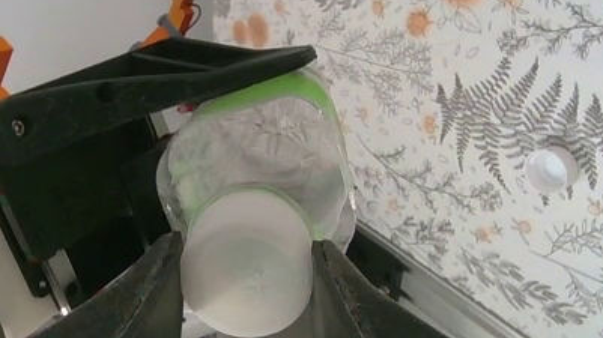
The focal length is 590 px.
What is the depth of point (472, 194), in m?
0.462
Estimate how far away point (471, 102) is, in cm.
43.9
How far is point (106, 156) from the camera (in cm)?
24.8
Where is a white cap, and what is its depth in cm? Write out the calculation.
Pixel: (247, 262)
Endpoints: (246, 190), (246, 337)
Span in pixels = 337 - 190 = 147 px
Real span ~ 3.5 cm
Distance from the camera = focal length * real span / span in pixels = 590 * 3.5 / 147 = 14.0 cm
